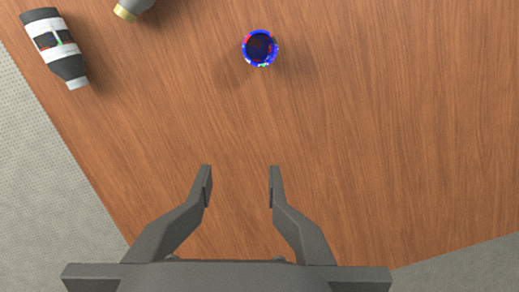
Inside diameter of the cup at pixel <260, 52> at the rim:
0.045 metres
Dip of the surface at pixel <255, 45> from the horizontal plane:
0°
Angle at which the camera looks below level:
68°
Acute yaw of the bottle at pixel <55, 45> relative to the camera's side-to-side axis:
73°
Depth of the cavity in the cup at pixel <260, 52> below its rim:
0.061 metres
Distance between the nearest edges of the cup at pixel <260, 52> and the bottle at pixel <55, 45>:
0.249 metres
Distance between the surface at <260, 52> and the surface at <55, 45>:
0.307 metres
